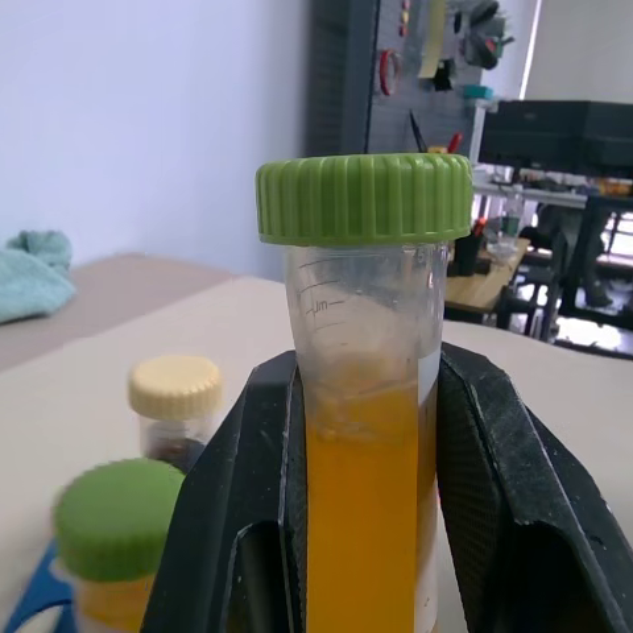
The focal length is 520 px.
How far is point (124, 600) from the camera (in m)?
0.123
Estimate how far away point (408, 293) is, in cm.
7.8
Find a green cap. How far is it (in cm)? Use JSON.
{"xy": [367, 198], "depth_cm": 7.0}
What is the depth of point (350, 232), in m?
0.072
